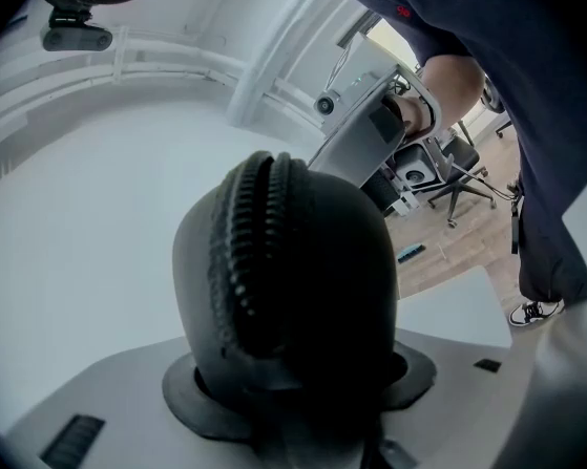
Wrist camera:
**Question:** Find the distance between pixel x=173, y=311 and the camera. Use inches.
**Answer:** about 15.5 inches

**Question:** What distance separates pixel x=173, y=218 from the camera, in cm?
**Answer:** about 56.7 centimeters

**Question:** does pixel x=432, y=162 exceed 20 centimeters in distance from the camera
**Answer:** no

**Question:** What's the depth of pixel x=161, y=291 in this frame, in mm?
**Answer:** about 406 millimeters

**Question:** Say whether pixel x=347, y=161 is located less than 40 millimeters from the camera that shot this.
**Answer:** no

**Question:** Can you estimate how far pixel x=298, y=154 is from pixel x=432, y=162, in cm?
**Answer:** about 172.5 centimeters

